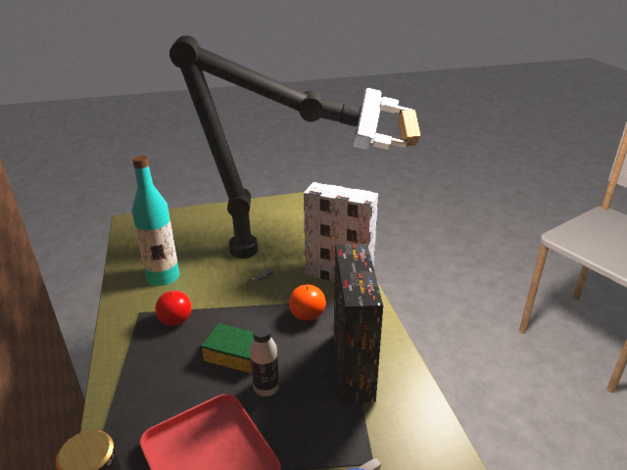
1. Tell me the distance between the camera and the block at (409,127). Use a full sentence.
Along the camera's viewing axis, the block at (409,127) is 116.0 cm out.
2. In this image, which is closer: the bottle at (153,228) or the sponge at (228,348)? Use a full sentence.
Depth-wise, of the bottle at (153,228) and the sponge at (228,348), the nearer is the sponge.
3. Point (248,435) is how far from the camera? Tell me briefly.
Along the camera's viewing axis, point (248,435) is 86.7 cm out.
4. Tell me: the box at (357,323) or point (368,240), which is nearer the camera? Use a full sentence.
For the box at (357,323) versus point (368,240), closer to the camera is the box at (357,323).
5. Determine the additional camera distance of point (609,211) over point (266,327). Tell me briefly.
Relative to point (266,327), point (609,211) is further back by 120.6 cm.
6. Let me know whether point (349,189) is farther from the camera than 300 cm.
Nope
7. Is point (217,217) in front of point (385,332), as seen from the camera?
Nope
